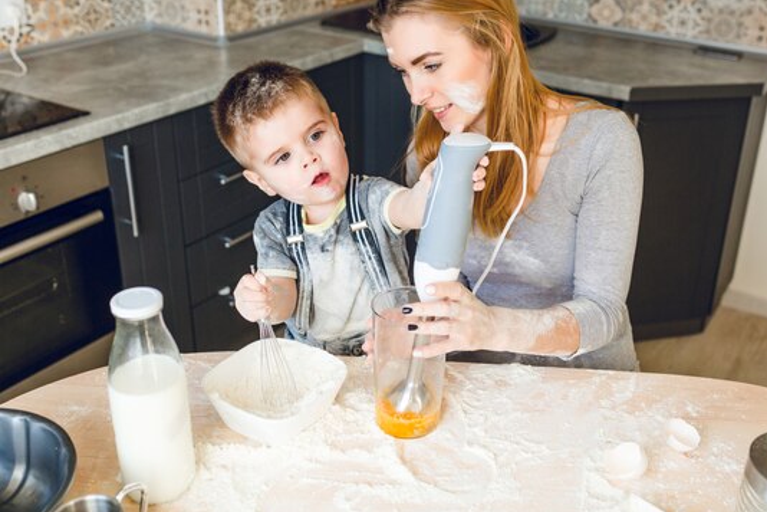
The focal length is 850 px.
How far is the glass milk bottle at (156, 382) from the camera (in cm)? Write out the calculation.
Edges: (136, 287), (159, 503)
True span ~ 22.5 cm
Apparent span = sqrt((159 - 136)**2 + (503 - 287)**2) = 217 px
Depth = focal length * true span / apparent span = 850 * 22.5 / 217 = 88.1 cm
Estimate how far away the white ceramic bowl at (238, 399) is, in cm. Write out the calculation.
Edges: (202, 380), (346, 380)
True span ~ 17.9 cm
Apparent span = 346 - 202 = 144 px
Depth = focal length * true span / apparent span = 850 * 17.9 / 144 = 105.7 cm
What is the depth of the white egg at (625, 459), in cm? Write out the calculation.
Edges: (602, 462), (648, 462)
True span ~ 5.4 cm
Apparent span = 648 - 602 = 46 px
Depth = focal length * true span / apparent span = 850 * 5.4 / 46 = 99.8 cm
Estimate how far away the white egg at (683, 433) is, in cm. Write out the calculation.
Edges: (683, 419), (683, 453)
True span ~ 4.2 cm
Apparent span = 453 - 419 = 34 px
Depth = focal length * true span / apparent span = 850 * 4.2 / 34 = 105.0 cm
